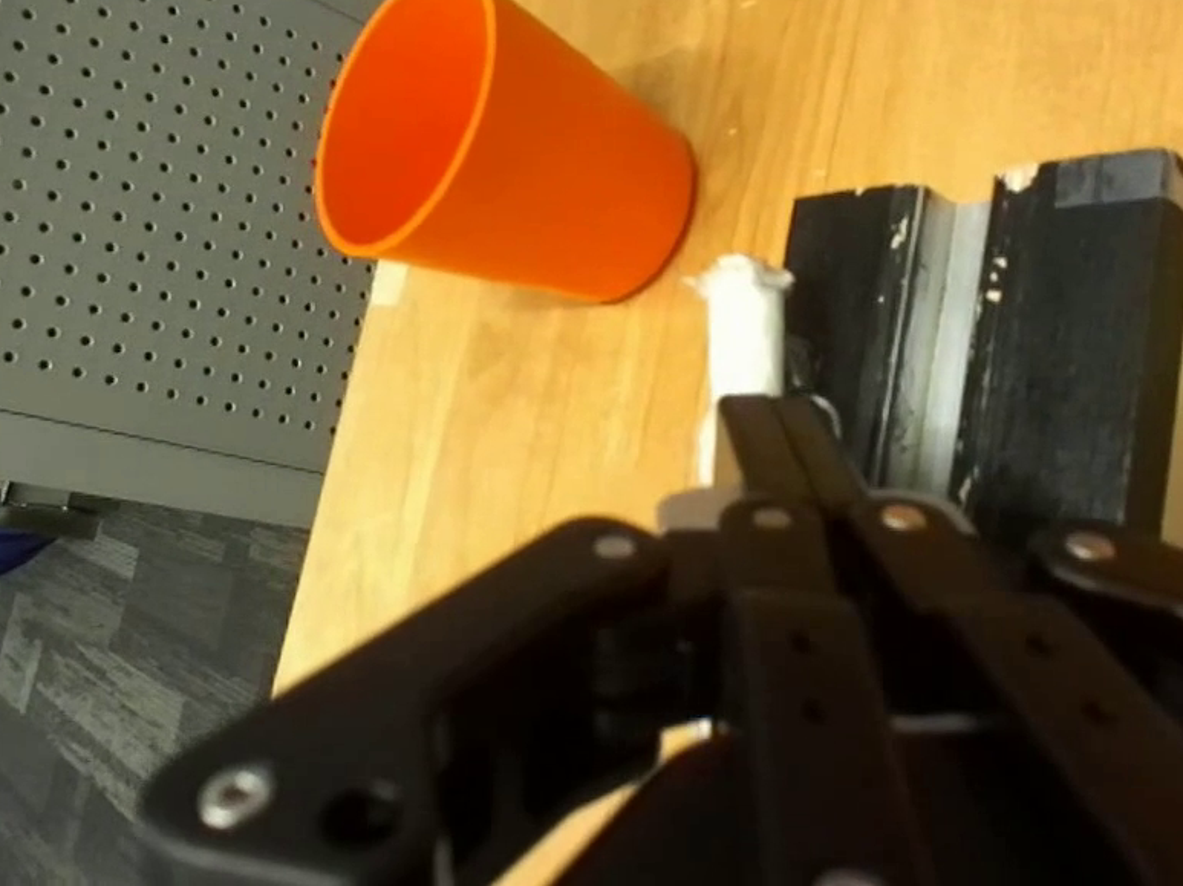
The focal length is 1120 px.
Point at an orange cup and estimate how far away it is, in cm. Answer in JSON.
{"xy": [534, 144], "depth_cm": 26.7}
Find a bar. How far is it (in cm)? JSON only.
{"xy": [1078, 352], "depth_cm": 16.1}
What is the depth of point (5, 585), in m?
3.033
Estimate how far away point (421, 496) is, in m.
0.380
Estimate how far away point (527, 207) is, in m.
0.275
